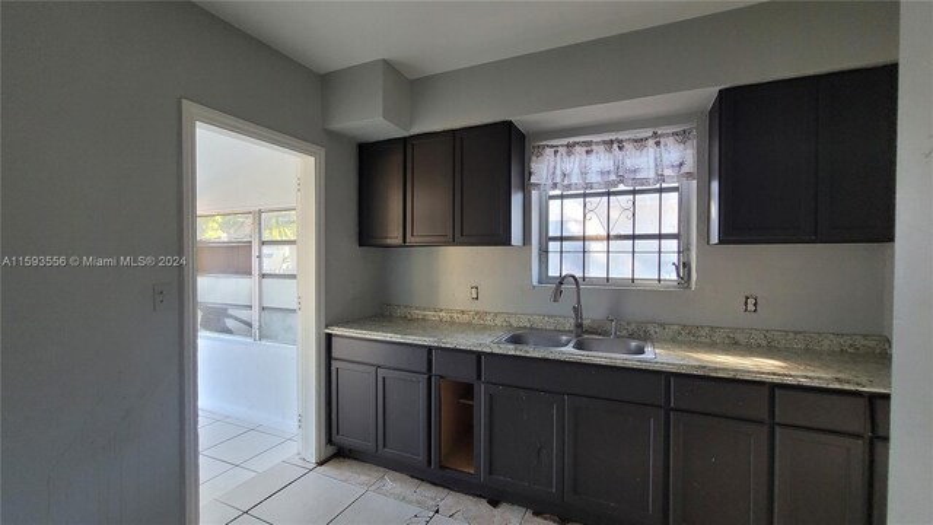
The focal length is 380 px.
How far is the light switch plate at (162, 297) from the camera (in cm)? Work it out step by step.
Edge pixels: (161, 282), (161, 310)
Real size ~ 12.8 cm
Size in pixels = 310 - 282 = 28 px
Depth = focal length * real size / size in pixels = 380 * 12.8 / 28 = 173.7 cm
